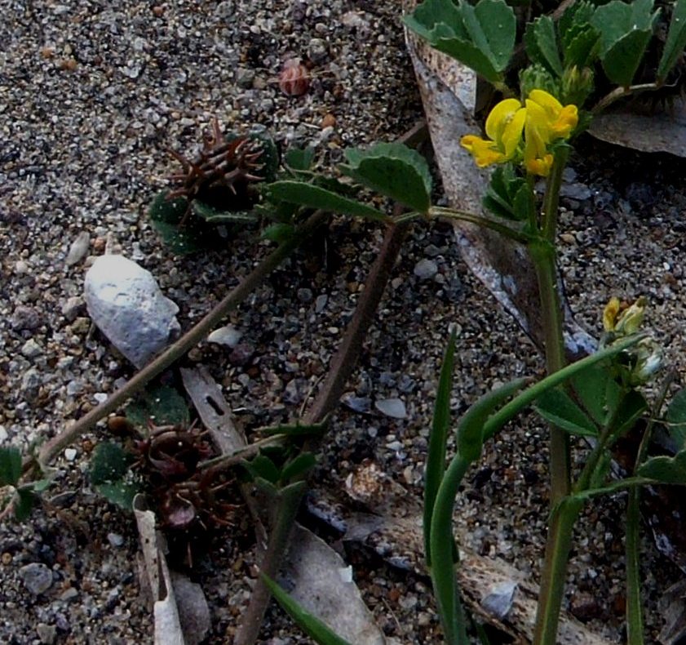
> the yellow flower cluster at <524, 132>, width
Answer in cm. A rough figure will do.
1 cm
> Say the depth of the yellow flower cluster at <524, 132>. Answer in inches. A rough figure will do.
7 in
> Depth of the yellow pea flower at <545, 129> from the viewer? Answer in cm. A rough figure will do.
17 cm
